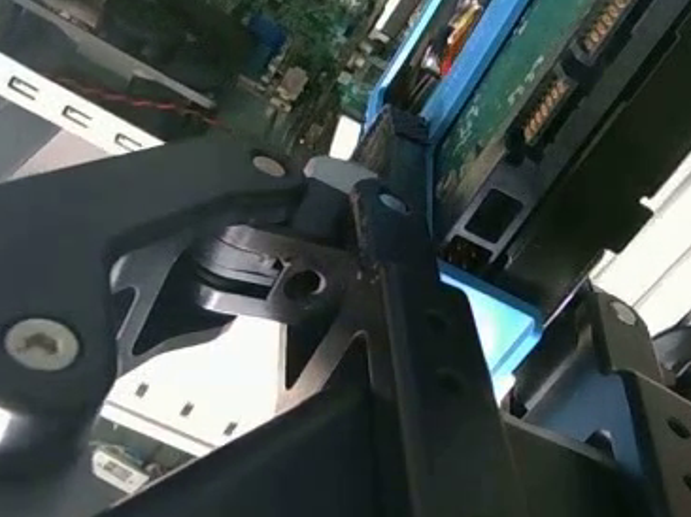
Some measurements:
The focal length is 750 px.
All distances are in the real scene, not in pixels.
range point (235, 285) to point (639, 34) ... 0.069 m
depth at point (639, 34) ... 0.103 m
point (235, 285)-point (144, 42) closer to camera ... point (235, 285)
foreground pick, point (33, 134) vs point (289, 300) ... point (289, 300)
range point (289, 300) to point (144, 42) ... 0.243 m
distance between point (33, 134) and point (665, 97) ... 0.401 m
